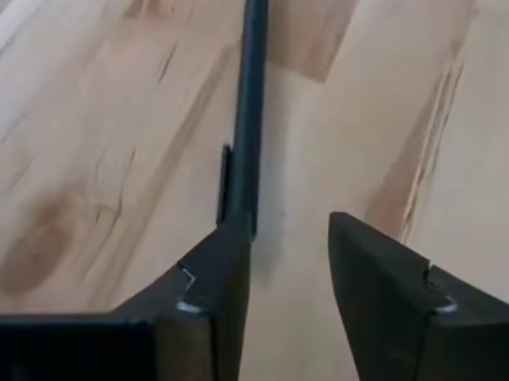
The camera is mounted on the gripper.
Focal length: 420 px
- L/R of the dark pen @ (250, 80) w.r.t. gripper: Left
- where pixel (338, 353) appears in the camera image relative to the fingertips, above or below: Below
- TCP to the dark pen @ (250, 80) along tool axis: 0.06 m
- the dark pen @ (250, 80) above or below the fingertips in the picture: Above
